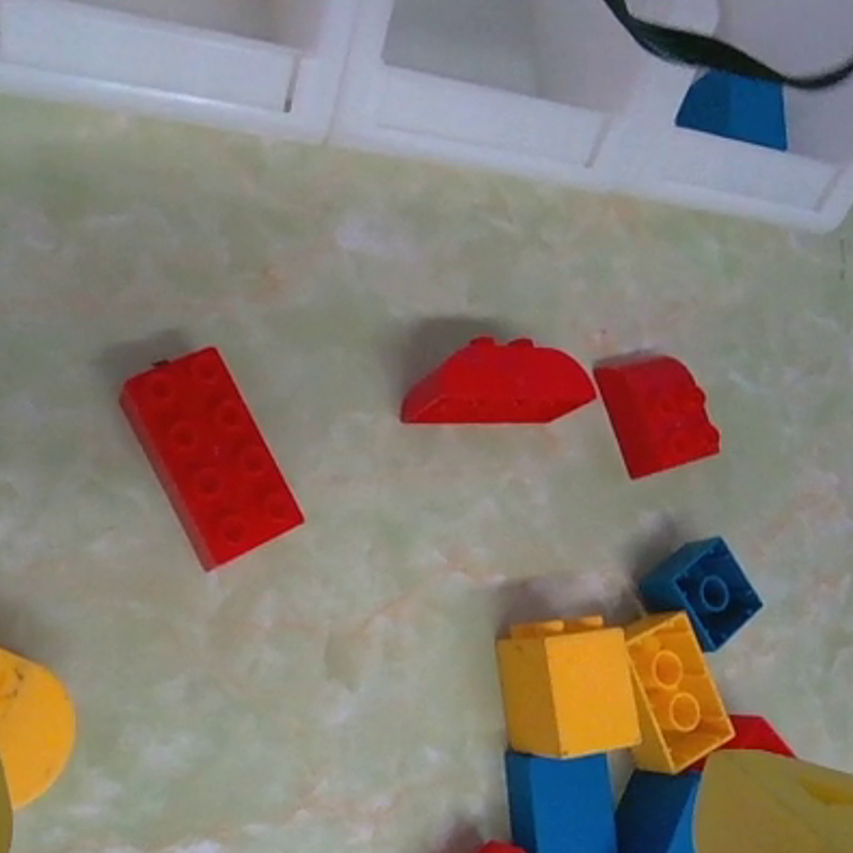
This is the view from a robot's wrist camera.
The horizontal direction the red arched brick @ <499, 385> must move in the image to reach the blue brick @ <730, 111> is right.
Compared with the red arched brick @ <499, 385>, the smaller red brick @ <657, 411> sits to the right in the photo.
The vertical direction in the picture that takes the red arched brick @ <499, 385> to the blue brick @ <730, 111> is up.
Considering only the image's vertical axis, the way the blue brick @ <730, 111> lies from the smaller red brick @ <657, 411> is up.
